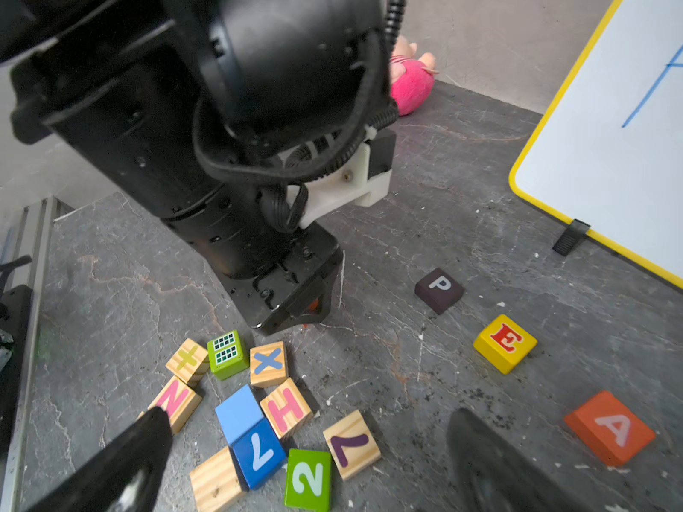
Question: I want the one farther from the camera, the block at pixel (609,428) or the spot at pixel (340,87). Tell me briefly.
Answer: The block at pixel (609,428), it's more distant.

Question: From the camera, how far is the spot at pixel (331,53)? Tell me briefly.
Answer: 78 millimeters or so.

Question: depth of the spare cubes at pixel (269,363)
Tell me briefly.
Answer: 235 millimeters or so.

